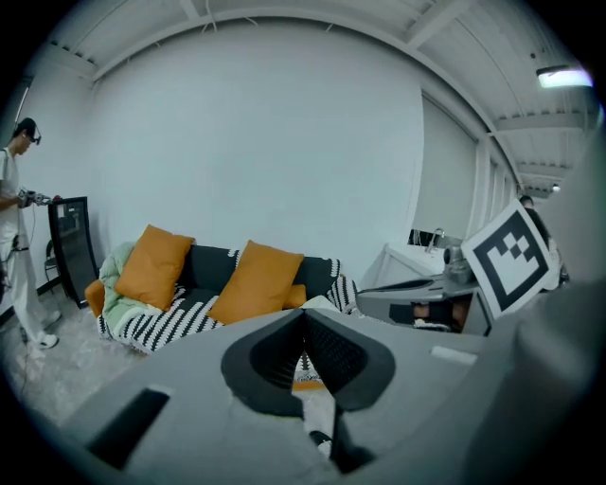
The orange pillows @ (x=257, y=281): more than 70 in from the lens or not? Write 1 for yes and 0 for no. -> 0
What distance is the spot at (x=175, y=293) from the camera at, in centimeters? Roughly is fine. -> 75 cm
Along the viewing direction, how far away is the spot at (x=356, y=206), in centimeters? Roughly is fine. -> 100 cm
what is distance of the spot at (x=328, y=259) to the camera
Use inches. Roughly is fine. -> 42 in
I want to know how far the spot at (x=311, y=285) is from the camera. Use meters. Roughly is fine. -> 0.99 m
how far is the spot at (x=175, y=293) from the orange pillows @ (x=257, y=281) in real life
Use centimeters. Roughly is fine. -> 64 cm
